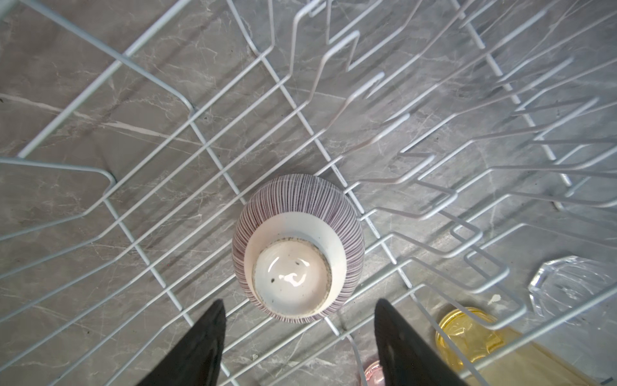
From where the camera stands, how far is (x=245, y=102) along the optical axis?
0.208m

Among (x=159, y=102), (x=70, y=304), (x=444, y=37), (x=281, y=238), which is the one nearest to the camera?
(x=281, y=238)

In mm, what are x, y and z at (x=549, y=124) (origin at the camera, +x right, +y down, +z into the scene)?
(189, -46, 164)

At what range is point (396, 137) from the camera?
202 mm

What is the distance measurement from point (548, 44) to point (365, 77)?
157mm

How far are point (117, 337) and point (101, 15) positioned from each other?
1.034ft

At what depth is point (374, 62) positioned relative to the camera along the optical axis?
0.198 m

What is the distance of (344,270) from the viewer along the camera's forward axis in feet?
0.476

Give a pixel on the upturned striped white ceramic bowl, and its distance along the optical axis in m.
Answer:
[300,214], 0.145 m

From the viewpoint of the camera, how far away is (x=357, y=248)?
0.513 ft

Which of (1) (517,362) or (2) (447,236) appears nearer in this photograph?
(1) (517,362)

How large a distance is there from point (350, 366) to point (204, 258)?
18.5 cm

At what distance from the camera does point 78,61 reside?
21.6 centimetres

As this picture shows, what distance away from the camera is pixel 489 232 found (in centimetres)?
20.4

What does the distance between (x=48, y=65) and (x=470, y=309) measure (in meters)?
0.478

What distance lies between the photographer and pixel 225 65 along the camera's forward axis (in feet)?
0.679

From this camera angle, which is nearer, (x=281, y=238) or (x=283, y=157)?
(x=281, y=238)

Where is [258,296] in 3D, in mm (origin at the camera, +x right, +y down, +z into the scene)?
(-26, 63, 136)
